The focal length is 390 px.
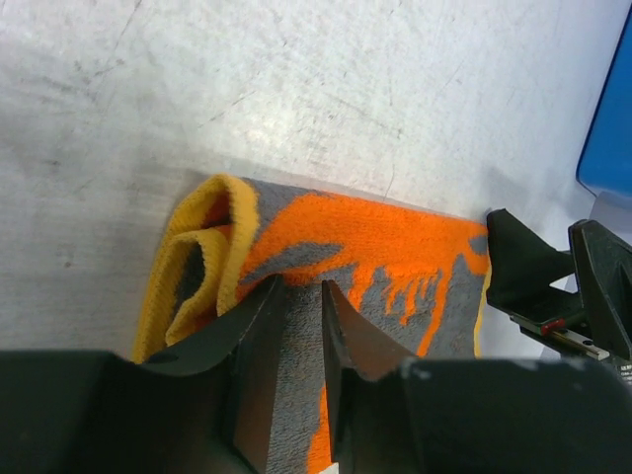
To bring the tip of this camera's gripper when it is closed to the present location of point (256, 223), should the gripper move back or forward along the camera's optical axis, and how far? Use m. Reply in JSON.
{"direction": "back", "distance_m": 0.025}

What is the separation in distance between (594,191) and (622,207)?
0.153m

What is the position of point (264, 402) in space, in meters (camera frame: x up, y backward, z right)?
(-0.048, -0.115, -0.015)

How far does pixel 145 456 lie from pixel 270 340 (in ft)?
0.264

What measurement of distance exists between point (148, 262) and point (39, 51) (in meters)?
0.059

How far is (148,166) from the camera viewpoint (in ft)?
0.358

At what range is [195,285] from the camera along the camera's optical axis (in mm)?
123

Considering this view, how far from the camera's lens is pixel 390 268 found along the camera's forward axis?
0.631 ft

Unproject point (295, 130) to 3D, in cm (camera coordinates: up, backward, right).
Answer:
(4.1, -14.3, -0.7)

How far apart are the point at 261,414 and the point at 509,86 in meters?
0.263

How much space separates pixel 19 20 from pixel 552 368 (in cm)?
11.2

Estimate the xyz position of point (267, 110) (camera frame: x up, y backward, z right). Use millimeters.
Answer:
(45, -132, -16)

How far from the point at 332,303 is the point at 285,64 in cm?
8.2

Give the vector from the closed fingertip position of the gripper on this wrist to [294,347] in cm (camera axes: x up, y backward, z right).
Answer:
(-2.5, -0.7, -0.3)

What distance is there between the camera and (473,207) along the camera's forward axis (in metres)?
0.275

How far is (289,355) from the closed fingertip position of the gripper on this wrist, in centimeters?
3.0

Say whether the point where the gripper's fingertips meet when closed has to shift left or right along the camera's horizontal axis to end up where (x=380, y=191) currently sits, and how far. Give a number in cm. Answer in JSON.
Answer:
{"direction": "right", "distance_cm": 3.8}

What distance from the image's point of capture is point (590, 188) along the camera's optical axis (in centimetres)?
49.3

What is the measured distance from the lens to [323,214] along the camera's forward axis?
0.485 feet

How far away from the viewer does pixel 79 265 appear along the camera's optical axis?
4.05 inches

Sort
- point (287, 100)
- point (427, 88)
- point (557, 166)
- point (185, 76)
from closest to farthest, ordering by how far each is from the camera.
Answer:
point (185, 76) → point (287, 100) → point (427, 88) → point (557, 166)

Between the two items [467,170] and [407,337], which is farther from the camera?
[467,170]

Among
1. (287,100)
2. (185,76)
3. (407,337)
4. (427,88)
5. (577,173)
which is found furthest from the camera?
(577,173)

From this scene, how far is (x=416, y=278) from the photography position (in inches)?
8.48

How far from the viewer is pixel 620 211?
62.6 cm

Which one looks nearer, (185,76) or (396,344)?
(396,344)

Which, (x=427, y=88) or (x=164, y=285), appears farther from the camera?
(x=427, y=88)
